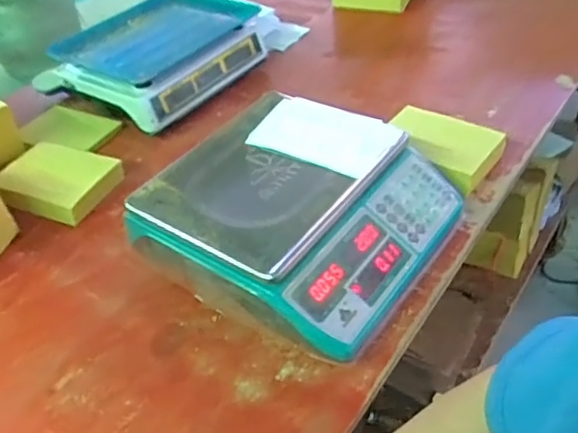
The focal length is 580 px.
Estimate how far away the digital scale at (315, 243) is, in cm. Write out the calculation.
Opposite edges: (160, 171), (375, 335)
Actual size ≈ 34.0 cm
Size in pixels = √((375 - 160)² + (335 - 171)²) = 270 px
Depth = focal length × actual size / size in pixels = 580 × 34.0 / 270 = 73.0 cm
